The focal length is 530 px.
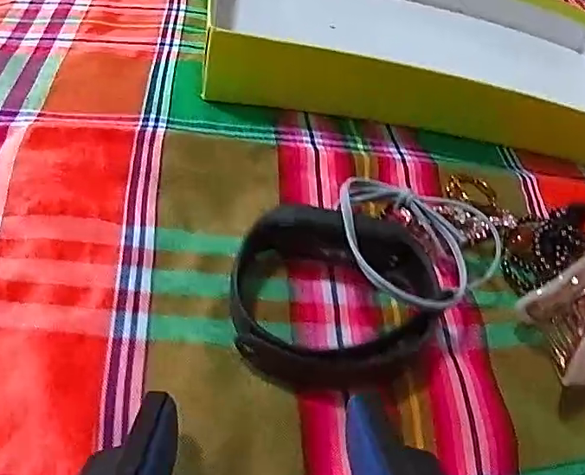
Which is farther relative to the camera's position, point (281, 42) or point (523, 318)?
point (281, 42)

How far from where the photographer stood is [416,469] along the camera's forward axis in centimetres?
8.7

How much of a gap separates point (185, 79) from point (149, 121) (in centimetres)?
3.5

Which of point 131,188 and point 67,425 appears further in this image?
point 131,188

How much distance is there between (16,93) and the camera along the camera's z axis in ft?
0.630

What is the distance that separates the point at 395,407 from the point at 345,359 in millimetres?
24

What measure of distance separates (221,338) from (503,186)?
0.138m

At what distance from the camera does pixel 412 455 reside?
0.091 m

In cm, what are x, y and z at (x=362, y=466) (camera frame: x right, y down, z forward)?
(1.5, 4.7, 10.2)

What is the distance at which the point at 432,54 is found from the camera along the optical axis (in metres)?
0.275

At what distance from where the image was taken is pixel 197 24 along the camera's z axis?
9.90 inches

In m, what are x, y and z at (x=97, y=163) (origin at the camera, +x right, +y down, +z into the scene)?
(-0.068, -0.026, 0.176)

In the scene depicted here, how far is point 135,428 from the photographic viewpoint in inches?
3.91

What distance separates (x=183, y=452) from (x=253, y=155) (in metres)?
0.109

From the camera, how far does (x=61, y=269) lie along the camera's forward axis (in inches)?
5.84

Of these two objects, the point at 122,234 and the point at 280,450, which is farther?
the point at 122,234

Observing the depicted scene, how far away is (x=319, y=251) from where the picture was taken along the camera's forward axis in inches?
6.64

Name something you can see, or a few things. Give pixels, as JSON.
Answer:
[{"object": "black band", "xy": [318, 297]}]
